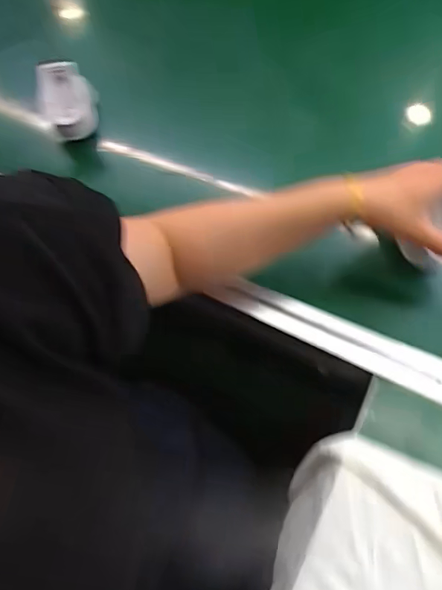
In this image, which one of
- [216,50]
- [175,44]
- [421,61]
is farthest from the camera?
[175,44]

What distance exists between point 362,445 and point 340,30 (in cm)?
91.2

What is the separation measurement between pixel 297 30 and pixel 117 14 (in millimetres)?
584

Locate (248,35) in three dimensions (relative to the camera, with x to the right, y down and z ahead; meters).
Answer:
(0.073, -0.696, 1.174)

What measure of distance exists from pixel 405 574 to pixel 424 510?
55 millimetres

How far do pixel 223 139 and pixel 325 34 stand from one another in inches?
26.70

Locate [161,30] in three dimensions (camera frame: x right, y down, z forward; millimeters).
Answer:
(-186, -820, 1356)

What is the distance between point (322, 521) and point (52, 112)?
60.0cm

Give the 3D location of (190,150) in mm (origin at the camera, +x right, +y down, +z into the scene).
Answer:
(-115, -551, 1676)

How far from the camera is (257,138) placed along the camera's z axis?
4.846ft

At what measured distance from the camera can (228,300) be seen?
1.685ft

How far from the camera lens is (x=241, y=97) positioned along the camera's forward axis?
1441 mm

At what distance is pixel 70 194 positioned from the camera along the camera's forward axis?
11.43 inches

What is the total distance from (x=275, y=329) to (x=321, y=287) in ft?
0.383

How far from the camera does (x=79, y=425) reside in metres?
0.301

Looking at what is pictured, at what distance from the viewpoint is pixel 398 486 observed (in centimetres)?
39.9

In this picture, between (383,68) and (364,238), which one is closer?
(364,238)

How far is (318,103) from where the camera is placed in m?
1.186

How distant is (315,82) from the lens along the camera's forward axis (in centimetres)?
112.1

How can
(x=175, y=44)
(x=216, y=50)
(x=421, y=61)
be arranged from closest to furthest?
(x=421, y=61)
(x=216, y=50)
(x=175, y=44)

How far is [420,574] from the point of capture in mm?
371

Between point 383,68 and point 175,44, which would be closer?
point 383,68

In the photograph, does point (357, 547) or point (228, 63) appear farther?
point (228, 63)
